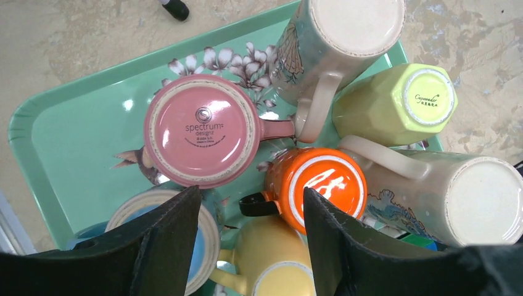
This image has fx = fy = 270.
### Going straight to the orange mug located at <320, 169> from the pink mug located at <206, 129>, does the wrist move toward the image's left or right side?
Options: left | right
right

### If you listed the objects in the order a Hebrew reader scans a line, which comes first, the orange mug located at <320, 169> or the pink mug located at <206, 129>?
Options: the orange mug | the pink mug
the orange mug

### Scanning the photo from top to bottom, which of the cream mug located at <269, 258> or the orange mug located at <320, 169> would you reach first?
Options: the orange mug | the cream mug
the orange mug

